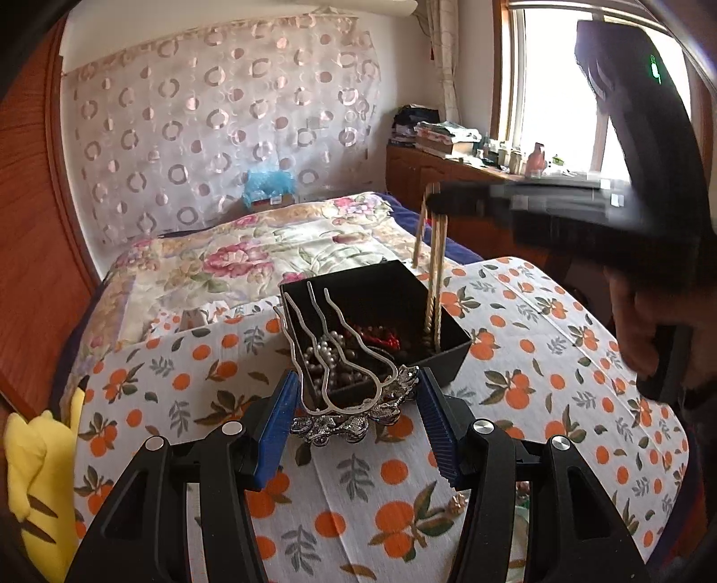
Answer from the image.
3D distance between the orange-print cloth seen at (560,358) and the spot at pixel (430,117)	6.9 ft
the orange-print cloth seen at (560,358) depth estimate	0.8 ft
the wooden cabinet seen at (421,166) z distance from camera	5.7 ft
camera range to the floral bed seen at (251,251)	3.3 ft
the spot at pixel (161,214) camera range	5.0 ft
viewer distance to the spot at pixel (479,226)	4.8 ft
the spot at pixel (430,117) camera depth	5.6 ft
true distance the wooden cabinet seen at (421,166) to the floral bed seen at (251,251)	4.5 ft
